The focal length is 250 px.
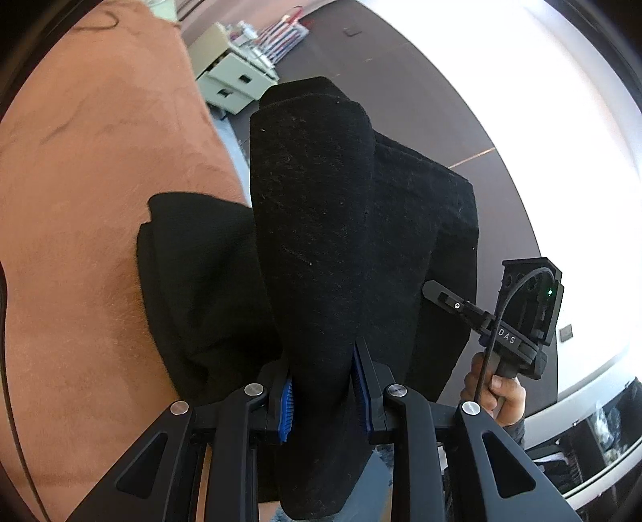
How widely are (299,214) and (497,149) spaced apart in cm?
112.3

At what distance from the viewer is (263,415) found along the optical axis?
6.7 centimetres

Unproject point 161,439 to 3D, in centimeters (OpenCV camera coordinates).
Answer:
(-4.7, 4.7, 4.9)

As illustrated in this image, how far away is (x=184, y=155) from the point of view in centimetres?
23.5

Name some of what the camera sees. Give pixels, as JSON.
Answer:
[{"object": "rust-orange fleece blanket", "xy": [92, 209]}, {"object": "black coarse-weave pants", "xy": [321, 225]}]

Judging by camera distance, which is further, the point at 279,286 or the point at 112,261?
the point at 112,261

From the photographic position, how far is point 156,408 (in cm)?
13.1

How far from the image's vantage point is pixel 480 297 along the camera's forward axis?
0.882 m

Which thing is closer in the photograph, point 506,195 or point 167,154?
point 167,154

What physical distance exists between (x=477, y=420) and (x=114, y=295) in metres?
0.221

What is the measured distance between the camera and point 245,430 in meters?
0.056

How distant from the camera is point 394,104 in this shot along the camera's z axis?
32.40 inches

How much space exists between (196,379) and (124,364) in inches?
2.26

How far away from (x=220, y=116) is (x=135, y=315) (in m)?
1.245

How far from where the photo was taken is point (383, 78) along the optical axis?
2.632ft

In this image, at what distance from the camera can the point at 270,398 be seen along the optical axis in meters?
0.073

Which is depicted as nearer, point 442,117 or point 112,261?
point 112,261

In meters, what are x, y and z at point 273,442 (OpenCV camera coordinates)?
(-0.015, 0.051, 0.063)
